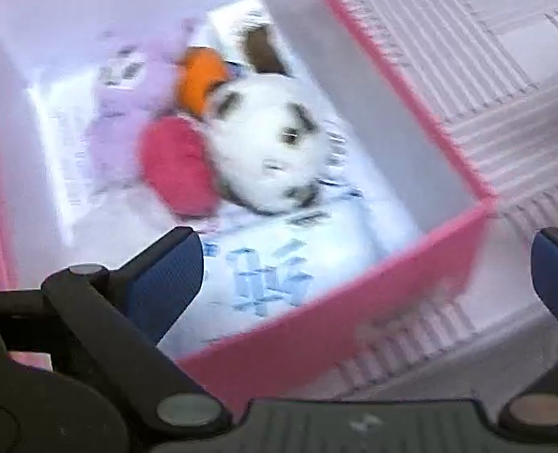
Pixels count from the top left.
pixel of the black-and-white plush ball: <266, 139>
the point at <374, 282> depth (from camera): 0.23 metres.
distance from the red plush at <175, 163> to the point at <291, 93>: 0.08 metres.
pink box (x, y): <440, 244>
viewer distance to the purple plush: 0.37 metres.
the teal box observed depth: Not found.
